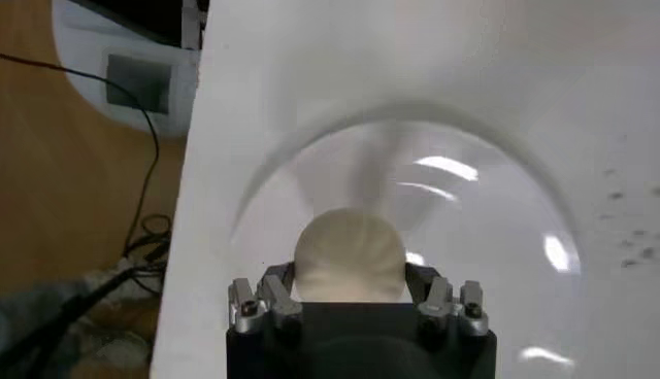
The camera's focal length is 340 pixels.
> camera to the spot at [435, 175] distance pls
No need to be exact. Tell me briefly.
Its depth is about 31 centimeters.
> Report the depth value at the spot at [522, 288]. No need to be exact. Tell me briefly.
I'd say 31 centimeters.
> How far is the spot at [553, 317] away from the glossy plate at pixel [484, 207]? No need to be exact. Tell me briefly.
That's roughly 12 centimeters.
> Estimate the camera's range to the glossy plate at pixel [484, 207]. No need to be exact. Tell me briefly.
Estimated at 31 centimeters.
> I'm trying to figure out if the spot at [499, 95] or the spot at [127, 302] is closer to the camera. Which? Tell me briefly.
The spot at [499, 95] is nearer.
